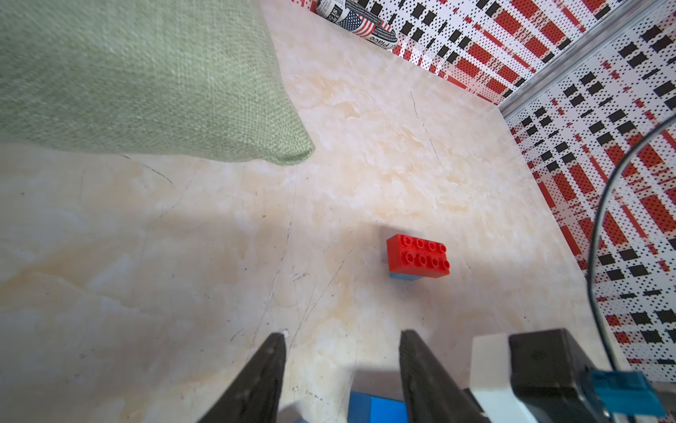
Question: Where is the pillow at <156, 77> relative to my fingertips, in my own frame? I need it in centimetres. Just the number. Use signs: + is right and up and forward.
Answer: [-7.9, 8.9, 5.2]

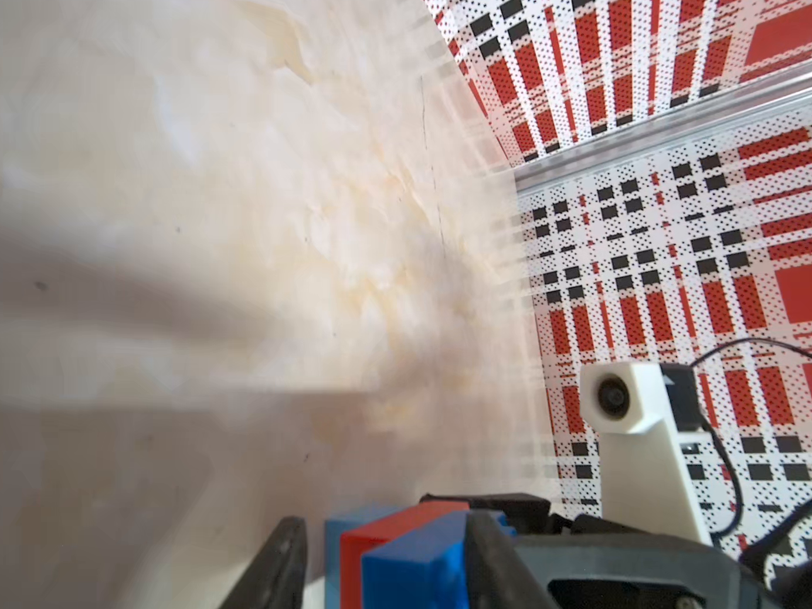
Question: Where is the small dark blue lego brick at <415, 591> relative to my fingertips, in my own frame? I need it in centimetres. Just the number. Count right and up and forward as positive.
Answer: [0.7, -1.1, -0.6]

